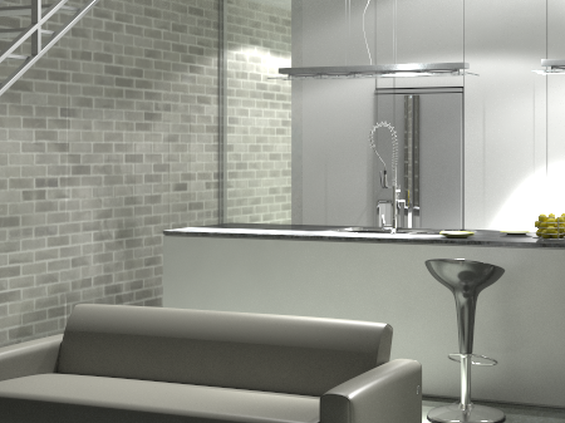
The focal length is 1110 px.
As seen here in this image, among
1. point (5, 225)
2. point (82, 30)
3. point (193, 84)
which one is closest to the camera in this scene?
point (5, 225)

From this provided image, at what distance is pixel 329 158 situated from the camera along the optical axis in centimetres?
923

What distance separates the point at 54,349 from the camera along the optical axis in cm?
597

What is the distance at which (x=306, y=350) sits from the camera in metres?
5.35

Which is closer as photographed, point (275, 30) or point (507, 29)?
point (507, 29)

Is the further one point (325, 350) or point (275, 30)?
point (275, 30)

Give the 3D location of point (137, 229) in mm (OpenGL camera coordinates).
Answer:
(-1187, -140, -9385)

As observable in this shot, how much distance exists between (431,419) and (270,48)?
4.82 m

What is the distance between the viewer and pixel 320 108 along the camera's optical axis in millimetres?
9244

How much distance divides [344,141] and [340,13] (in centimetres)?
106

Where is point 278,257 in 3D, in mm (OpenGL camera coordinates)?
(-24, -301, -7338)

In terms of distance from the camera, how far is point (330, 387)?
17.2ft

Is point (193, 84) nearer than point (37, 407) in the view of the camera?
No

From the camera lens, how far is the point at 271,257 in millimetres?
7361

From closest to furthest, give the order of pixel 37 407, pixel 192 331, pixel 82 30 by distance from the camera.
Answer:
pixel 37 407 → pixel 192 331 → pixel 82 30

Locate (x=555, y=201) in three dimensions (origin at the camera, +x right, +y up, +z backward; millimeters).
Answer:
(2081, 73, -8353)

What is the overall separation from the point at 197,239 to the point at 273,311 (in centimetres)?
74

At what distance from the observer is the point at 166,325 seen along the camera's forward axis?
5.75 m

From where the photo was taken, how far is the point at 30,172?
323 inches

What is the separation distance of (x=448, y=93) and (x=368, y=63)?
76 cm

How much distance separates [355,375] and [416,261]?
5.93 ft

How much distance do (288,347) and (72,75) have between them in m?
3.95

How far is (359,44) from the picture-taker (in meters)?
9.05
